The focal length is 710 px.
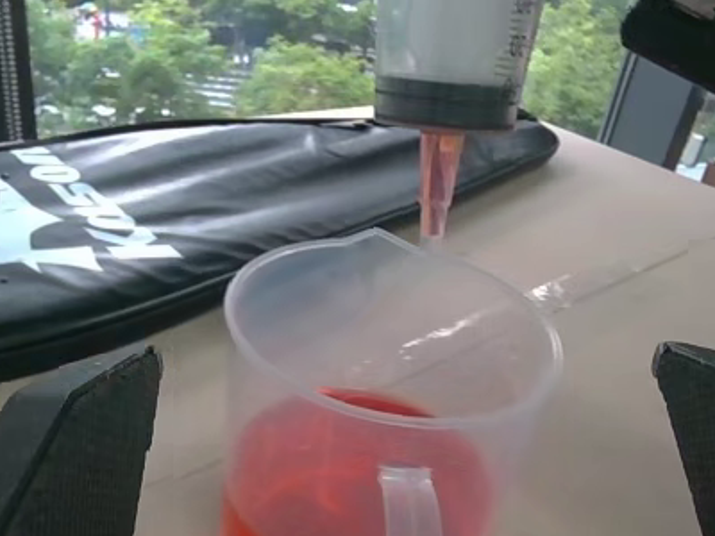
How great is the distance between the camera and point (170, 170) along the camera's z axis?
0.413 meters

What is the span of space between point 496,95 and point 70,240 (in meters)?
0.215

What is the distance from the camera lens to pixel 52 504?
64 millimetres

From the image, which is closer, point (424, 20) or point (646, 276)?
point (424, 20)

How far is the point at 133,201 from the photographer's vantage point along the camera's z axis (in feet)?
1.241

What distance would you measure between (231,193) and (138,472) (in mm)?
330

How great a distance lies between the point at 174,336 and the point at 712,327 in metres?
0.311

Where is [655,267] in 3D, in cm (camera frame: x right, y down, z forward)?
(20.7, 0.0, 49.0)

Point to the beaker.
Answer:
(379,470)

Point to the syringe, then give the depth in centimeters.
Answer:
[462,6], 21.7 centimeters

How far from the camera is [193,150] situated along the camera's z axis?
43.7cm

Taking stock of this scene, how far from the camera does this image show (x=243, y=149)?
0.454m

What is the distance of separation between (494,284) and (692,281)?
323 millimetres

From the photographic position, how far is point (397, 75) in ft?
0.768

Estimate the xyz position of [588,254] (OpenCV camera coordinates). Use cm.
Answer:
(16.2, -0.9, 49.3)

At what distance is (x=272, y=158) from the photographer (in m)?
0.456

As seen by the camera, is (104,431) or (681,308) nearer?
(104,431)

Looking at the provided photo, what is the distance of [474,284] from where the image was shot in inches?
8.59

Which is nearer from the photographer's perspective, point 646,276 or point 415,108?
point 415,108
